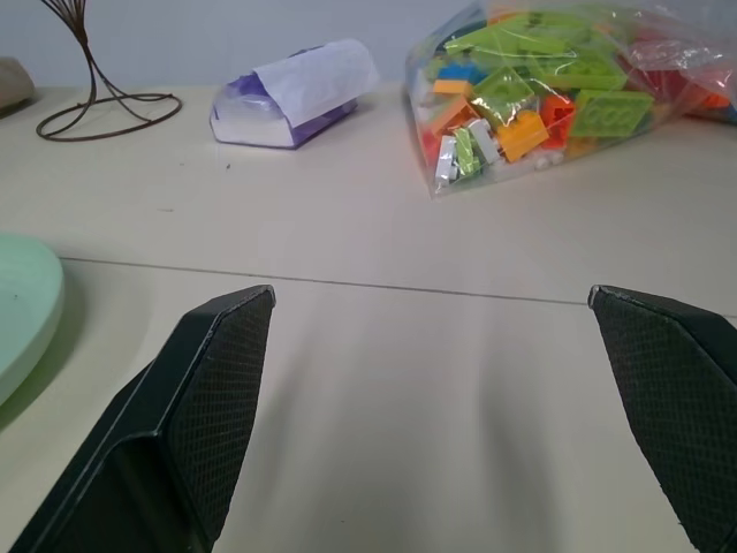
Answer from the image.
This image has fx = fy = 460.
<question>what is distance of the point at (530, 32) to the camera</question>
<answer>13.5 inches</answer>
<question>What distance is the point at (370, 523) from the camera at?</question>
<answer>5.7 inches</answer>
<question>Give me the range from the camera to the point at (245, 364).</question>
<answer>3.3 inches</answer>
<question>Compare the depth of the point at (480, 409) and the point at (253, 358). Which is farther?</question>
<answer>the point at (480, 409)</answer>
